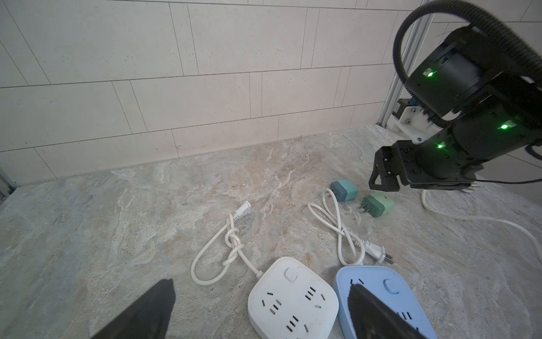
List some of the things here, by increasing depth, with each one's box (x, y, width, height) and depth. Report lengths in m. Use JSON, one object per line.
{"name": "white power strip", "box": [248, 257, 91, 82], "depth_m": 0.238}
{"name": "blue power strip", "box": [333, 266, 104, 73], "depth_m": 0.255}
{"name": "teal power adapter", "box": [330, 179, 29, 23], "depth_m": 0.407}

